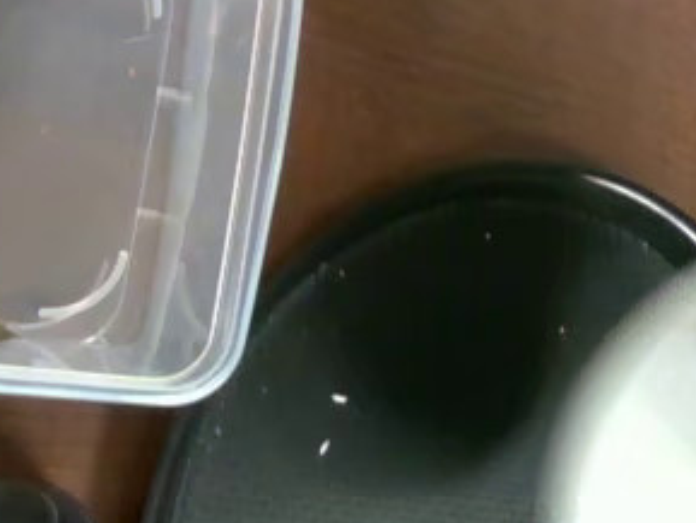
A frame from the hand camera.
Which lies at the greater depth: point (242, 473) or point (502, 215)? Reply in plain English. From the camera's viewpoint, the farther of point (242, 473) and point (502, 215) is point (502, 215).
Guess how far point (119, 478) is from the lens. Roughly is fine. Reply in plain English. In camera coordinates, point (119, 478) has a depth of 291 mm.
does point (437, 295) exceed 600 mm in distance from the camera no
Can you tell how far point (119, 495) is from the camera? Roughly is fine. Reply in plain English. The distance between the lens and point (119, 495) is 291 mm.
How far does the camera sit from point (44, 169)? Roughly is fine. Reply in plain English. Point (44, 169) has a depth from the camera of 286 mm.
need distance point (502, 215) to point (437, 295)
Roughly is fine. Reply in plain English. The distance separating point (502, 215) and point (437, 295) is roughly 51 mm.
